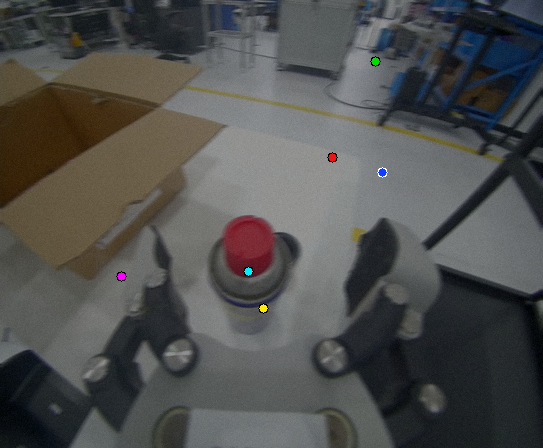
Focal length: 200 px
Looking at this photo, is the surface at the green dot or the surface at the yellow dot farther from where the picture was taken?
The surface at the green dot.
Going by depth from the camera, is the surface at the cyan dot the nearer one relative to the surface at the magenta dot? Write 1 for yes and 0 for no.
1
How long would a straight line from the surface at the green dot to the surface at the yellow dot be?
Around 515.6 centimetres.
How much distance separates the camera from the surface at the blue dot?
Around 151.4 centimetres.
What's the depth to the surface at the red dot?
Around 49.3 centimetres.
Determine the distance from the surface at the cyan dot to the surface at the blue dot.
Around 169.9 centimetres.
